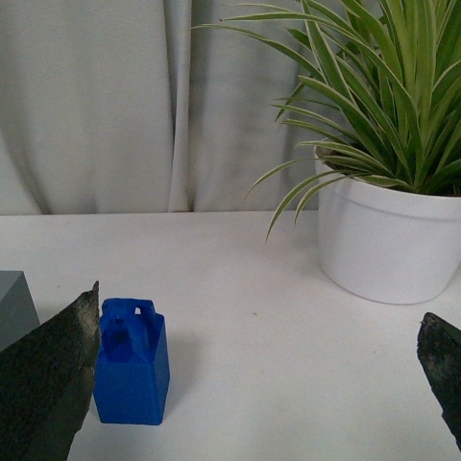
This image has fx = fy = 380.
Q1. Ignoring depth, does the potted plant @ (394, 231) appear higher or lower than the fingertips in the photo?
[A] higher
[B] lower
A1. [A]

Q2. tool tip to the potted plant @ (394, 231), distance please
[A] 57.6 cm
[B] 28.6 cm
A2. [B]

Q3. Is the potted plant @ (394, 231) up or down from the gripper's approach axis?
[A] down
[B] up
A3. [A]

